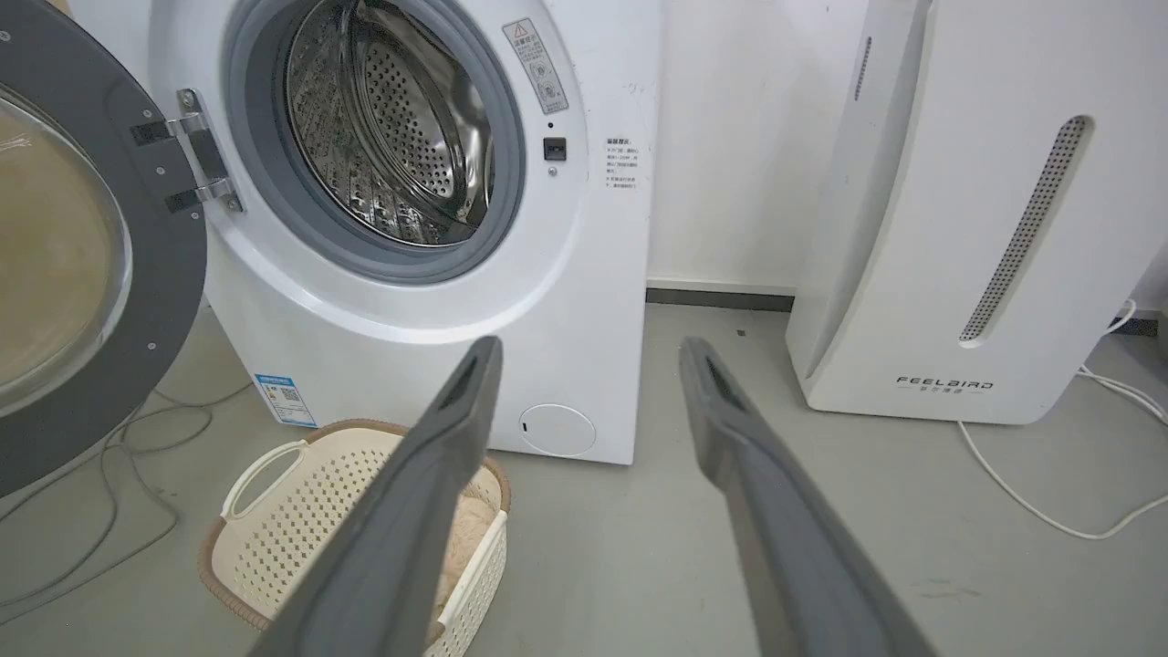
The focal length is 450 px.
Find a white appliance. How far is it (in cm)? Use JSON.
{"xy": [403, 279], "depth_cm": 56.5}
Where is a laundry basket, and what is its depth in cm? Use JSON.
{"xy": [269, 535], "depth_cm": 52.9}
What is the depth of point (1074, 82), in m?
0.437
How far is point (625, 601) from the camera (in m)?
0.544
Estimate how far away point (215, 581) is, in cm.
42.1
